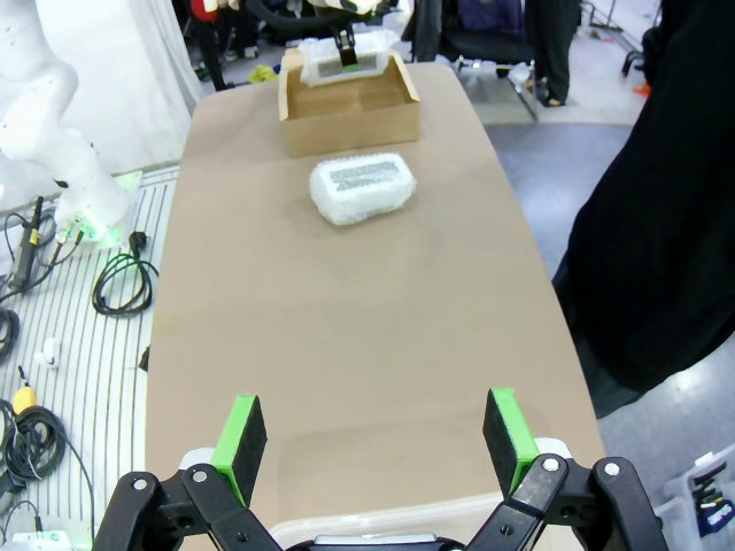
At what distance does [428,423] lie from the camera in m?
0.488

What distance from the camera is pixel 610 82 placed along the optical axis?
8.073ft

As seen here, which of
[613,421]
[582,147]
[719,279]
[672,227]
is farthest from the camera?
[582,147]

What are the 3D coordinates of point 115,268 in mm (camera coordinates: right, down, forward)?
(-536, -34, 781)

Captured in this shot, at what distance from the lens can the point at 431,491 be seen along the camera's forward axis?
1.458ft

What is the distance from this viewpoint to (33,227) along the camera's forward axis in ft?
2.633

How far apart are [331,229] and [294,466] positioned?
35.6 cm

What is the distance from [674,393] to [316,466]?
1609 millimetres

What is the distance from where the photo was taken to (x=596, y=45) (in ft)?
9.102

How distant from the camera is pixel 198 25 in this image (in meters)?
1.687

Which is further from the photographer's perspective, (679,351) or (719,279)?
(679,351)

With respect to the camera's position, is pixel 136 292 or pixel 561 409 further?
pixel 136 292

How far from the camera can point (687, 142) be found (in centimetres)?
38.5

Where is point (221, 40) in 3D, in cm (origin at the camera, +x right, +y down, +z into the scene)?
(-100.0, -165.9, 240.4)

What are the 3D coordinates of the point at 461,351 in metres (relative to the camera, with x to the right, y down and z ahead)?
(0.122, 0.089, 0.534)

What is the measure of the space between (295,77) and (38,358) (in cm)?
76.7

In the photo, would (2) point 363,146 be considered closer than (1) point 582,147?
Yes

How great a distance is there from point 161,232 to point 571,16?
2256 millimetres

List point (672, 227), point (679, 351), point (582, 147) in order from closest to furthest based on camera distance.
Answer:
point (672, 227) → point (679, 351) → point (582, 147)

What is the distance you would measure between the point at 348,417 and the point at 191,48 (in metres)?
3.089

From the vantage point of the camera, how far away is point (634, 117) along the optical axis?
224.2 cm

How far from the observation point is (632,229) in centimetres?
52.6

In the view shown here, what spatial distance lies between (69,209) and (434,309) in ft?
2.644
